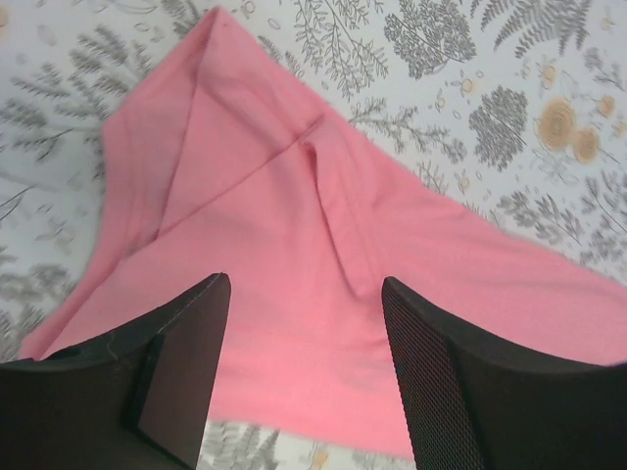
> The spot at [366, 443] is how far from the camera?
About 12.4in
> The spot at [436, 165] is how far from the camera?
About 11.2in
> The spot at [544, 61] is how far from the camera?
About 11.8in
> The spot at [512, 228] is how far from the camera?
About 12.6in
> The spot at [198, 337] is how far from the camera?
About 4.5in
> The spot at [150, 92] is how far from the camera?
About 8.5in
